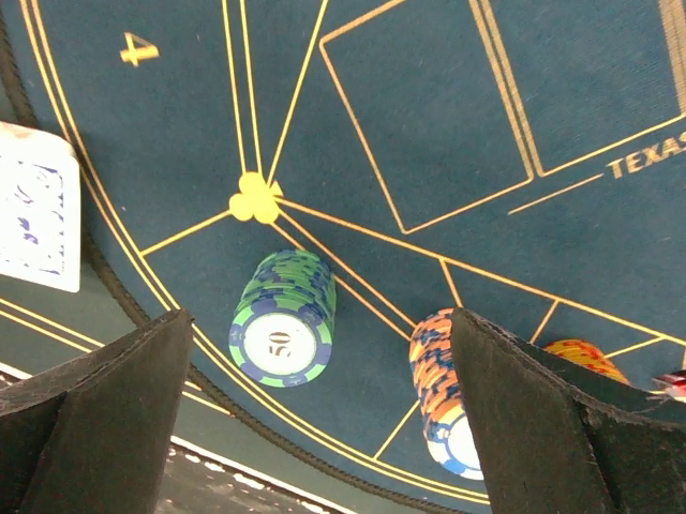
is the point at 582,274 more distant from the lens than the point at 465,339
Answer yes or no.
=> yes
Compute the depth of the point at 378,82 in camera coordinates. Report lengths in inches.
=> 7.5 in
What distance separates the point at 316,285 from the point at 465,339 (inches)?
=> 2.7 in
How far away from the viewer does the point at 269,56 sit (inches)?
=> 7.3 in
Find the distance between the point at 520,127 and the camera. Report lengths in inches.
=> 7.7 in
